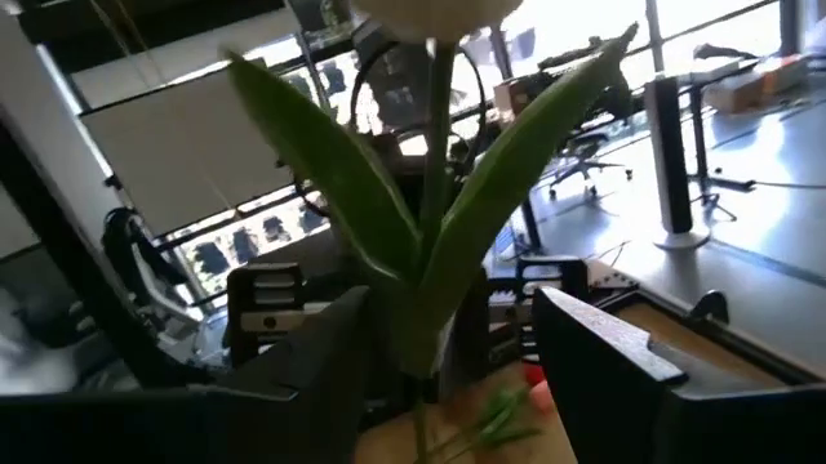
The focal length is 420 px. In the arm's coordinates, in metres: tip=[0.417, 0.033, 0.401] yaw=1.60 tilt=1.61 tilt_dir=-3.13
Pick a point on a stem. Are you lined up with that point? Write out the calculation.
Stem: pixel (436, 178)
Spot straight below the gripper: (461, 303)
Gap right in the image ≈ 0.004 m
Gap up in the image ≈ 0.004 m
Image right, in the arm's axes = (cos(yaw), sin(yaw)) = (cos(1.60), sin(1.60)) = (-0.029, 1.000)
Image up, in the arm's axes = (-sin(yaw), cos(yaw)) = (-1.000, -0.029)
Move = gap right × image right + gap up × image up = 0.004 × (-0.029, 1.000) + 0.004 × (-1.000, -0.029) = (-0.004, 0.004) m
Target = tip + move = (0.417, 0.033) + (-0.004, 0.004) = (0.413, 0.037) m
Length of the move = √((-0.004)² + 0.004²) = 0.006 m
Lined up (within 0.02 m)? 0.006 < 0.02, so yes
